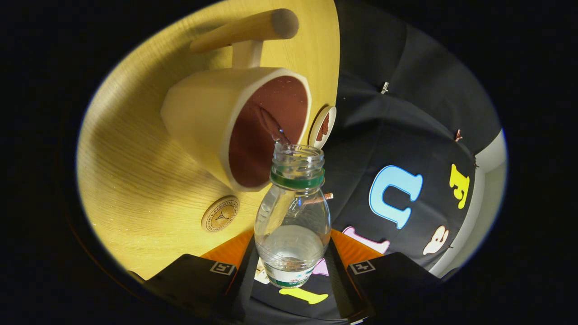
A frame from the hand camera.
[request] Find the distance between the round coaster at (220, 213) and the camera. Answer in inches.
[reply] 9.0
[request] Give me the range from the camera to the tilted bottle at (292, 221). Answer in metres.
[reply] 0.091
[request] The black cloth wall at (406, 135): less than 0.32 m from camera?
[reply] No
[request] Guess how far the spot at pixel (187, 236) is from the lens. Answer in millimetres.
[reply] 181
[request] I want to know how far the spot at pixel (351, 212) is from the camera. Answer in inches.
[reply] 23.9
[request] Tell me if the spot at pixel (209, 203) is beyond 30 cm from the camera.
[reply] No
